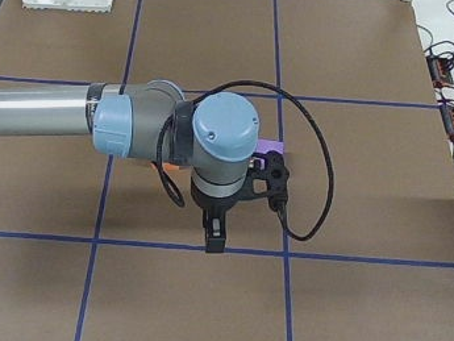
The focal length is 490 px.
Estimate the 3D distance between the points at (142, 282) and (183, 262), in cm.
9.0
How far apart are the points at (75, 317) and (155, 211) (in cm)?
26.1
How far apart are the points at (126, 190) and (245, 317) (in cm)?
36.3
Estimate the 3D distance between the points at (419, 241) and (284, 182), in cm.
52.7
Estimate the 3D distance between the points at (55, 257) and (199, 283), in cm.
30.0
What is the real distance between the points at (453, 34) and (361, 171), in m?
0.680
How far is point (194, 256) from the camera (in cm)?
100.1
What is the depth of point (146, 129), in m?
0.561
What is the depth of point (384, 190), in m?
1.089
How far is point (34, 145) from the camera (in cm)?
115.3
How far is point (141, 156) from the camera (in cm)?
57.6
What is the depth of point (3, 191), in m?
1.087
